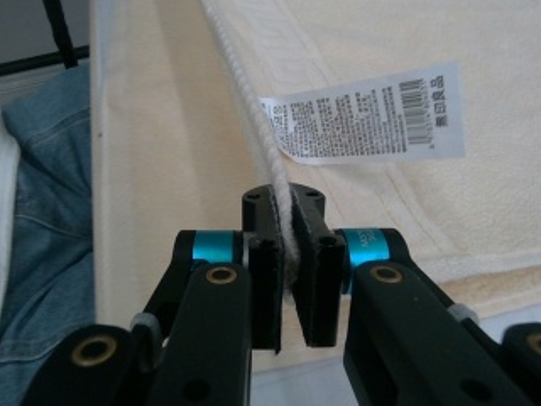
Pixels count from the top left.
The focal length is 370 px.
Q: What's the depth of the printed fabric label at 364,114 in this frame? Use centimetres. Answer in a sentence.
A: The distance between the lens and the printed fabric label at 364,114 is 17.9 cm.
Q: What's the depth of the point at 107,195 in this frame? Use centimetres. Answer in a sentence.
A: The distance between the lens and the point at 107,195 is 19.3 cm.
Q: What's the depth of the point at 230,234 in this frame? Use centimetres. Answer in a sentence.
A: The distance between the lens and the point at 230,234 is 8.9 cm.
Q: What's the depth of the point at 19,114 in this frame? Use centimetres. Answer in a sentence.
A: The distance between the lens and the point at 19,114 is 33.6 cm.
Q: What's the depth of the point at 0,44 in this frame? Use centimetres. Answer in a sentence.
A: The distance between the lens and the point at 0,44 is 127.9 cm.
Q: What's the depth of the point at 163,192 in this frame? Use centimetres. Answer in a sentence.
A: The distance between the lens and the point at 163,192 is 19.3 cm.
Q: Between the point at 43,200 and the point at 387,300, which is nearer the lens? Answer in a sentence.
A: Out of the point at 387,300 and the point at 43,200, closest to the camera is the point at 387,300.
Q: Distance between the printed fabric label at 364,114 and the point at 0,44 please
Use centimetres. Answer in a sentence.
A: The Euclidean distance from the printed fabric label at 364,114 to the point at 0,44 measures 161.4 cm.
